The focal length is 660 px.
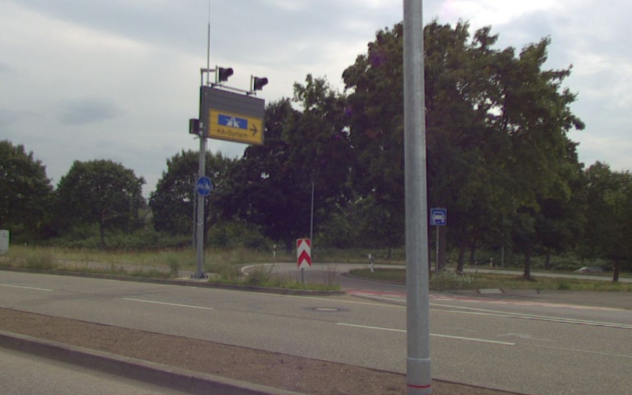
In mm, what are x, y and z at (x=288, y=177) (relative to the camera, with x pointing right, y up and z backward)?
(-2660, 1805, -62042)

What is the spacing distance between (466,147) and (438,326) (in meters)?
24.9

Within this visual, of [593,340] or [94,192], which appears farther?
[94,192]

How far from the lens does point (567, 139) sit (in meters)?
34.8

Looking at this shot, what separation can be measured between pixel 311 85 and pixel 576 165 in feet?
45.4

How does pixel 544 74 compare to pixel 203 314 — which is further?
pixel 544 74

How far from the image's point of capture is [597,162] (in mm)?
65399

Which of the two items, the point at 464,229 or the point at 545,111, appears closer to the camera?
the point at 545,111

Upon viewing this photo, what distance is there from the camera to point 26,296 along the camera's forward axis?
52.7ft

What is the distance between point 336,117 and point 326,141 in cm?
227

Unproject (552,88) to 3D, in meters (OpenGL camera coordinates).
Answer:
(9.77, 4.38, -28.09)

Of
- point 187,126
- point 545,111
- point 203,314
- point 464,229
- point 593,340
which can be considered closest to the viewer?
point 593,340

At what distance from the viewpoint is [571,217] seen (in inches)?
2328

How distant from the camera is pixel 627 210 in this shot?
6103 cm

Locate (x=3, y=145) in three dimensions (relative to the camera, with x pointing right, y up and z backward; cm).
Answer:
(-3423, 551, -7131)

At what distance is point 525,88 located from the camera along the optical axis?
2911 centimetres

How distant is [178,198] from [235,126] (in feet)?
195

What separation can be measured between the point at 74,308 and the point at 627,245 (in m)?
58.6

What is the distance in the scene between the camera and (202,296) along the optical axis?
1697 cm

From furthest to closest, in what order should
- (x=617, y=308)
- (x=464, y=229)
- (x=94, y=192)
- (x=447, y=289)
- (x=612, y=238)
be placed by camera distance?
(x=94, y=192)
(x=612, y=238)
(x=464, y=229)
(x=447, y=289)
(x=617, y=308)

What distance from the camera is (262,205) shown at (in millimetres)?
57879

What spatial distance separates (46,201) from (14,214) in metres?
4.45

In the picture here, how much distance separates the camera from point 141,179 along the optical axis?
7545 cm
